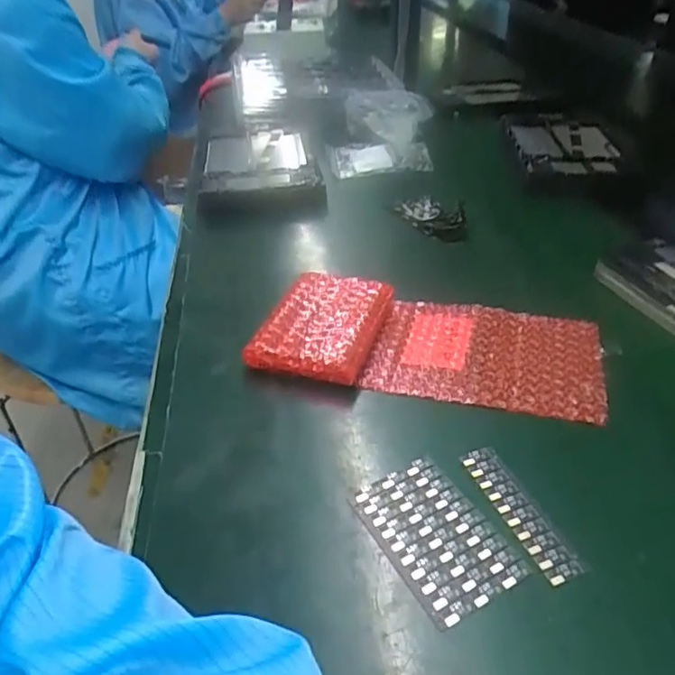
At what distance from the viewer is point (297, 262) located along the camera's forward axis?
649 mm

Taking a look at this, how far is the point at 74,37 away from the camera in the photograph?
636 mm

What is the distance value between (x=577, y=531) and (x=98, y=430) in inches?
48.78

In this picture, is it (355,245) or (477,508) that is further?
(355,245)

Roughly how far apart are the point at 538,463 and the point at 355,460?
0.121 metres

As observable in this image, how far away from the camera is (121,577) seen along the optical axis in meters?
0.279

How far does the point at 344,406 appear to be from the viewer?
43.9 centimetres

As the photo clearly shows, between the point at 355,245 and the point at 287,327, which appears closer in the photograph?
the point at 287,327

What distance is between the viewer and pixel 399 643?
298 millimetres

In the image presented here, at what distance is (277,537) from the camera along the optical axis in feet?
1.143

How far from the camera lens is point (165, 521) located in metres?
0.361

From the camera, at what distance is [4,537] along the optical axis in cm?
26.3

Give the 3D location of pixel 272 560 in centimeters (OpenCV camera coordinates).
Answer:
(-3.8, 13.1, 33.6)

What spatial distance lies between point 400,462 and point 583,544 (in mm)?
120

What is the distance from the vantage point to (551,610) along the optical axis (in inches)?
12.11

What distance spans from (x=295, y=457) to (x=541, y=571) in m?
0.170

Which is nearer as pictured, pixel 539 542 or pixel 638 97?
pixel 539 542

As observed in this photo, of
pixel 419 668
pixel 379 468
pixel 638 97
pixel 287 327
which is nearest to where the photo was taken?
pixel 419 668

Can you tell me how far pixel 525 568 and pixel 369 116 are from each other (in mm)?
760

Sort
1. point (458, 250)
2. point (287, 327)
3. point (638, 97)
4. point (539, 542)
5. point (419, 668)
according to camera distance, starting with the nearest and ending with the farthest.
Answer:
point (419, 668), point (539, 542), point (287, 327), point (458, 250), point (638, 97)

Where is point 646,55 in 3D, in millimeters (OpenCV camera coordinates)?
(658, -600, 1221)

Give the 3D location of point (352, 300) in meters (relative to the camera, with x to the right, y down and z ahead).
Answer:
(0.013, -0.033, 0.507)

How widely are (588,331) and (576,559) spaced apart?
22.2 cm
